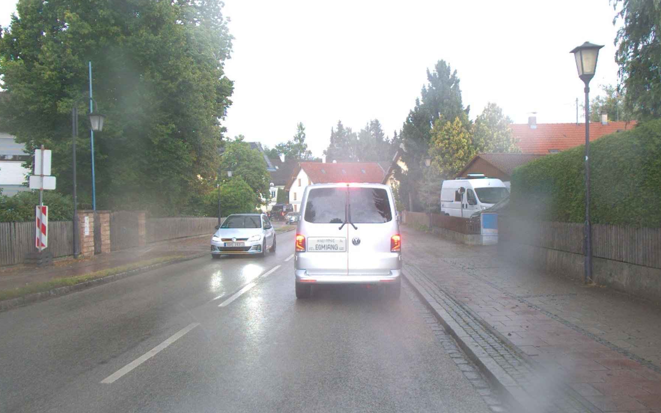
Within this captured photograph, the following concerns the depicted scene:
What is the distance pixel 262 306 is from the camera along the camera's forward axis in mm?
9873

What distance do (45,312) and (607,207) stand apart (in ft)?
30.6

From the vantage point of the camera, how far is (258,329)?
796 cm

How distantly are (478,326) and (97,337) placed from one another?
15.3 feet

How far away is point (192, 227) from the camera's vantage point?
110ft

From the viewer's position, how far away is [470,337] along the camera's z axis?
6903 mm

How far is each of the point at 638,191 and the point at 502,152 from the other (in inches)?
1184

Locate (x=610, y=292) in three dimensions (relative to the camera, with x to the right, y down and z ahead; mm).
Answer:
(4575, 1340, 9776)

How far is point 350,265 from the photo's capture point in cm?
983

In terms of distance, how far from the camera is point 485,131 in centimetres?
3798

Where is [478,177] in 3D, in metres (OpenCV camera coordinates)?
(7.46, -1.39, 30.28)

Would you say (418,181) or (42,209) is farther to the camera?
(418,181)

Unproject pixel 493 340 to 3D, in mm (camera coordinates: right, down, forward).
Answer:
(1835, 1440, 6748)

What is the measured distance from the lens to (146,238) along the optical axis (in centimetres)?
2533

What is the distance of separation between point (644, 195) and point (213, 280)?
8.83 metres

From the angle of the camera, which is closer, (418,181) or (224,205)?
(418,181)

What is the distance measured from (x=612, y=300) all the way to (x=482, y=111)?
31962 millimetres

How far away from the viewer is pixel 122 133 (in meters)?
22.4

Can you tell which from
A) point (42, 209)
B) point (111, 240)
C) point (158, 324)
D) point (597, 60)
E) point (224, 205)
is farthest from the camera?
point (224, 205)

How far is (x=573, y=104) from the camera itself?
156 ft

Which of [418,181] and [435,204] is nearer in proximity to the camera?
[435,204]

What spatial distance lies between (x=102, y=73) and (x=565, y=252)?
67.5ft

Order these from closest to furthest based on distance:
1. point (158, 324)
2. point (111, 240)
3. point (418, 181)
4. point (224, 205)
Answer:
point (158, 324), point (111, 240), point (418, 181), point (224, 205)
